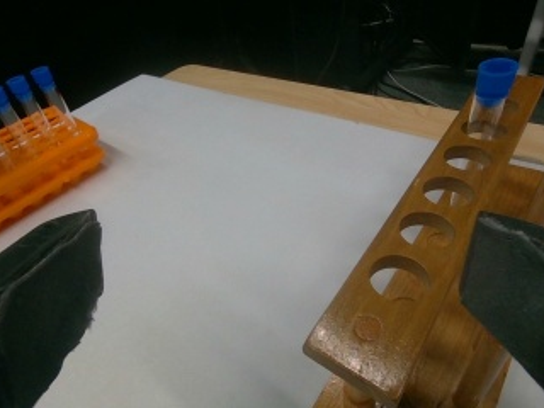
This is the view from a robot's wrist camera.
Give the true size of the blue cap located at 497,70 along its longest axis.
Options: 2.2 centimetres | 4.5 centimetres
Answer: 2.2 centimetres
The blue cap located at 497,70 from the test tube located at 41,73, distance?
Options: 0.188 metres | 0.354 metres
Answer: 0.354 metres
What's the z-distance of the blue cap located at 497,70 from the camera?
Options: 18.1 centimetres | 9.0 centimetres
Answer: 18.1 centimetres
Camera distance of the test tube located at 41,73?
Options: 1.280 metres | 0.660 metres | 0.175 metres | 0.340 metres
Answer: 0.340 metres
